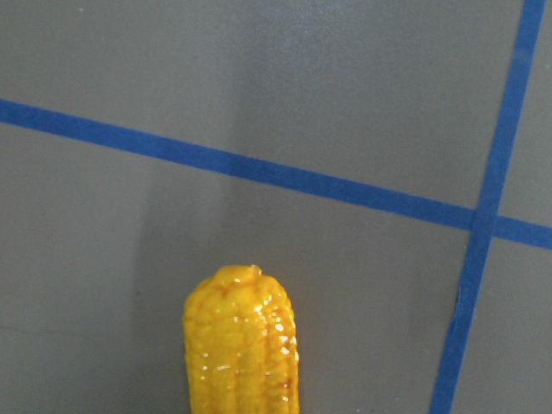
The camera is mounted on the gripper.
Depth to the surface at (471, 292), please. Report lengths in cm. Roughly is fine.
19
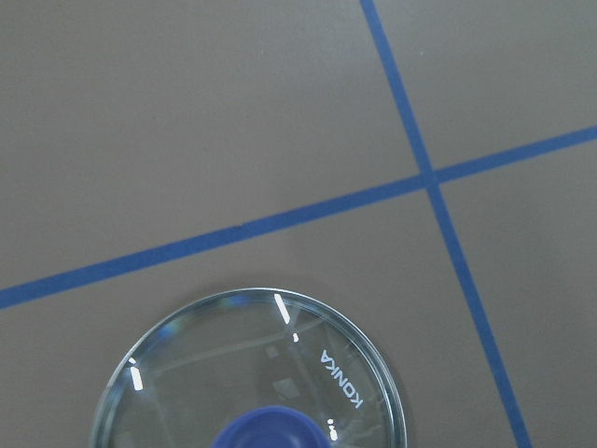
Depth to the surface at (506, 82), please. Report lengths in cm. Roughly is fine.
32
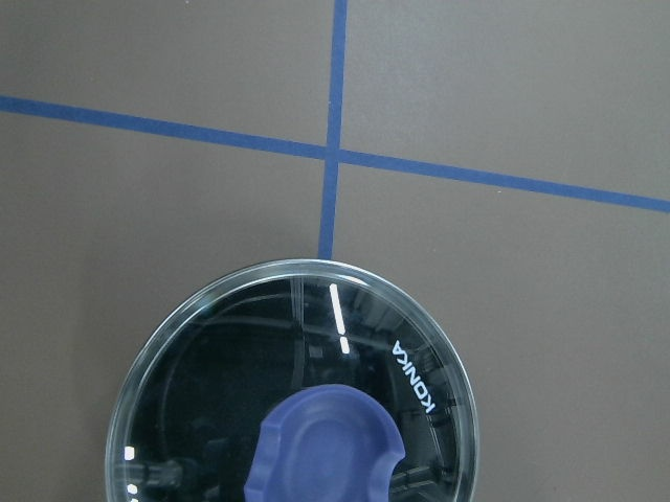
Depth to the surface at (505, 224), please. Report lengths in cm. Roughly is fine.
37
